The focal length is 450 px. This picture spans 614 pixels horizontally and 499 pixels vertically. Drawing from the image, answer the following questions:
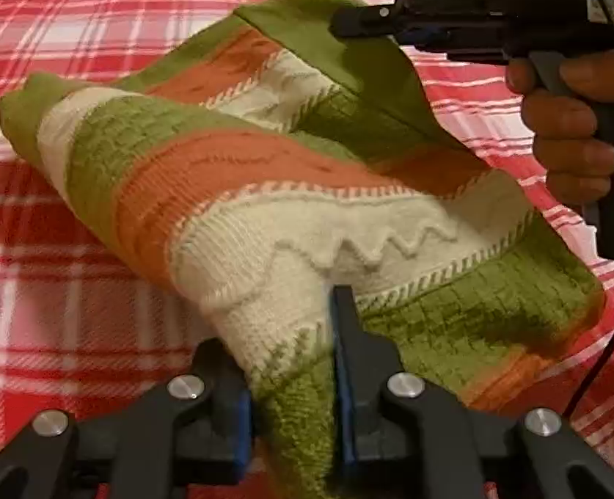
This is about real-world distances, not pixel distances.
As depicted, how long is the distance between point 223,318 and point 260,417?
2.4 centimetres

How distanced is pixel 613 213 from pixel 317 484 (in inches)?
6.64

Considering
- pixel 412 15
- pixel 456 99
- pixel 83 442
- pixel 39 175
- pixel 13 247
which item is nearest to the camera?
pixel 83 442

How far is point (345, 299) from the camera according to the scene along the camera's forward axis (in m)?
0.111

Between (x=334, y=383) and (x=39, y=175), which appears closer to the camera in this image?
(x=334, y=383)

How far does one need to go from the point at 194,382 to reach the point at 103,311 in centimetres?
14.6

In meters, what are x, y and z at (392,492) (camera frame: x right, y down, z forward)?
(0.017, 0.050, 0.082)

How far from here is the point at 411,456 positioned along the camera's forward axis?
0.073 meters

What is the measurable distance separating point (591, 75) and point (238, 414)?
18.0 centimetres

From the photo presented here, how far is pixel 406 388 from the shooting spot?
8.3 cm

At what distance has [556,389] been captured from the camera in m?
0.230

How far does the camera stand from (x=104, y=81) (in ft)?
1.128

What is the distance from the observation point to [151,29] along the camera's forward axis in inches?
15.99

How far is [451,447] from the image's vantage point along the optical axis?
2.68 inches

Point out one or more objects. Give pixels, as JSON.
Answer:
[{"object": "striped sweater", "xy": [310, 192]}]

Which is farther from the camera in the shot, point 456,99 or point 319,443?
point 456,99

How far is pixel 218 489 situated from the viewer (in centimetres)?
17.1

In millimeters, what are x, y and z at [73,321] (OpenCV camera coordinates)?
(-116, 39, 203)
